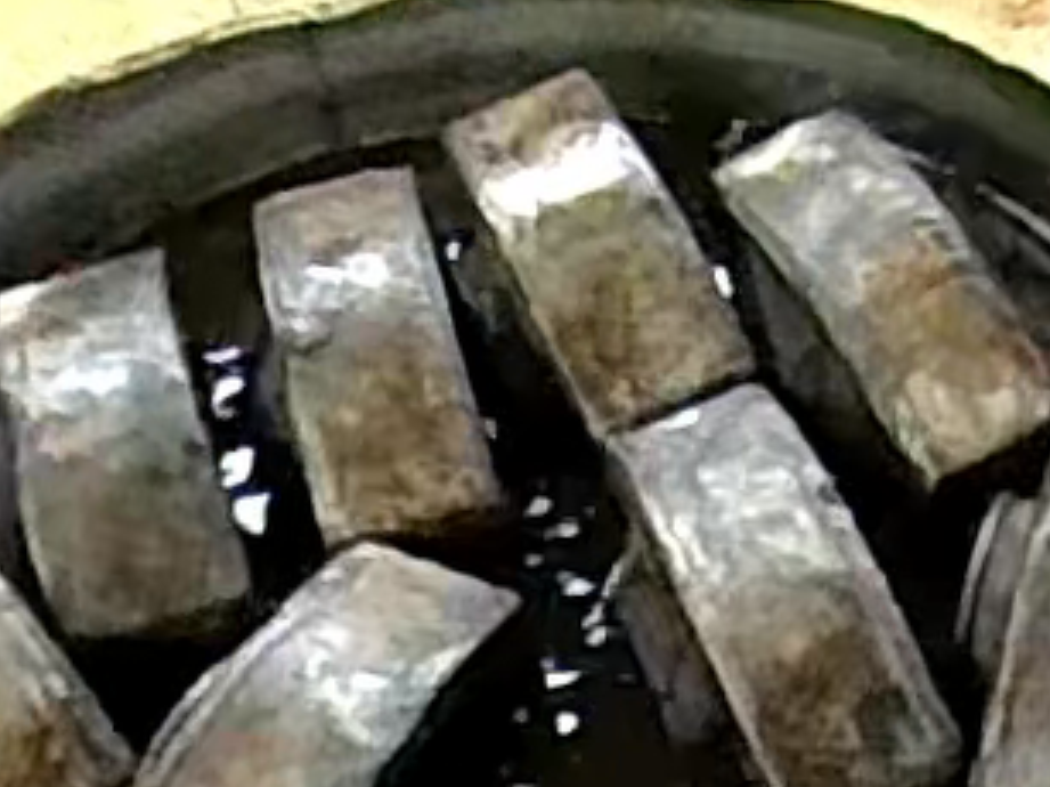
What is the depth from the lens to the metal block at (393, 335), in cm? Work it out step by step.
Edges: (320, 181), (422, 536)
Actual size across the view ≈ 12.8 cm
Size in the image = √((422 − 320)² + (536 − 181)²) = 369 px
Focal length ≈ 1900 px
Depth = focal length × actual size ÷ size in the image = 1900 × 12.8 ÷ 369 = 65.9 cm
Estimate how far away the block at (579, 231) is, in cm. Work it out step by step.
Edges: (518, 92), (675, 409)
Actual size across the view ≈ 12.6 cm
Size in the image = √((675 − 518)² + (409 − 92)²) = 354 px
Depth = focal length × actual size ÷ size in the image = 1900 × 12.6 ÷ 354 = 67.6 cm
